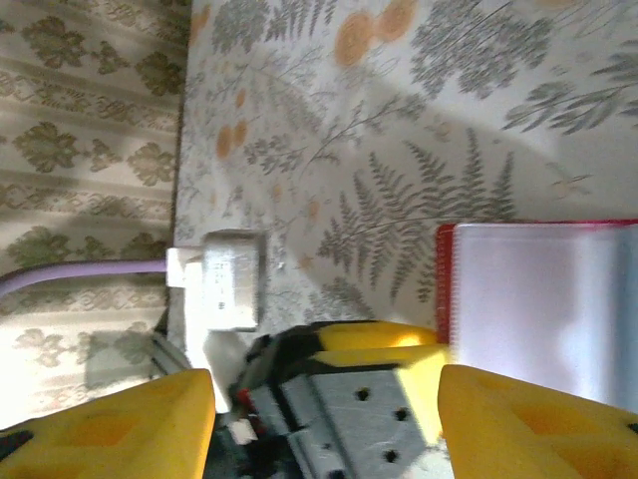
**Please tell me the depth of the spot at <111, 144> as seen from the camera.**
around 56.9 centimetres

**Guess how far the spot at <172, 103> is from the lens.**
around 62.0 centimetres

**quick q: the spot at <358, 337> under 8 centimetres from the cam?**
no

**Is the spot at <513, 451> or the spot at <391, 301> the nearer one?**
the spot at <513, 451>

